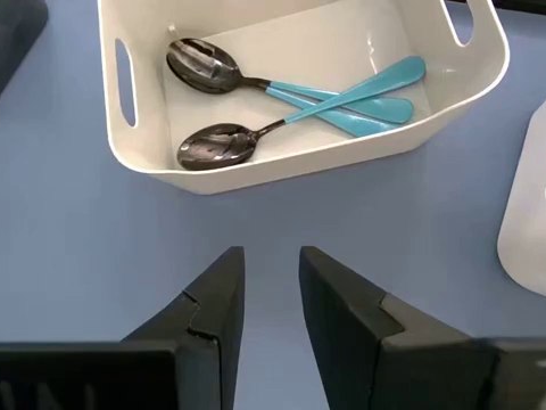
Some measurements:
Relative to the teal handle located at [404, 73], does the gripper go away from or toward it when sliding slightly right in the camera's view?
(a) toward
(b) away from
(a)
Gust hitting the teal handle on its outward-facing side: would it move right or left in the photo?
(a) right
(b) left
(b)
